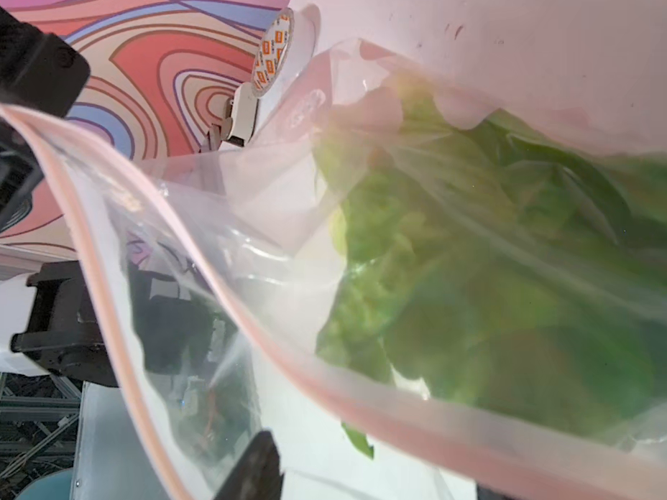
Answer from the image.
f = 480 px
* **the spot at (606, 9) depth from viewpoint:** 199 mm.
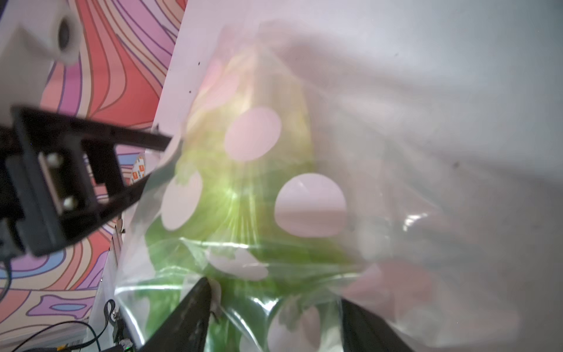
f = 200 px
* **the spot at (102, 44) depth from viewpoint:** 378 mm.
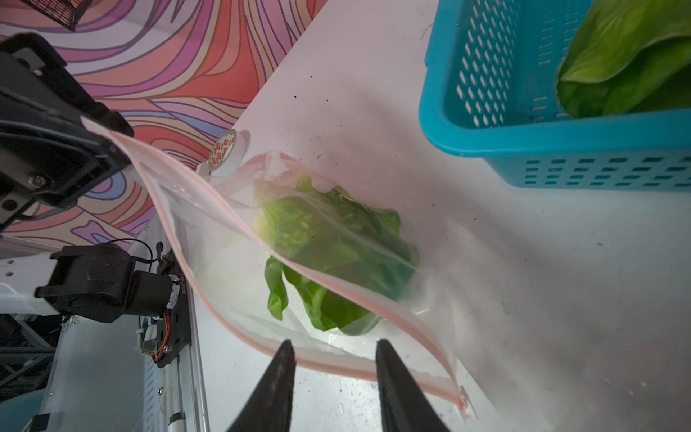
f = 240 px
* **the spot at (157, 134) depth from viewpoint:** 542 mm.
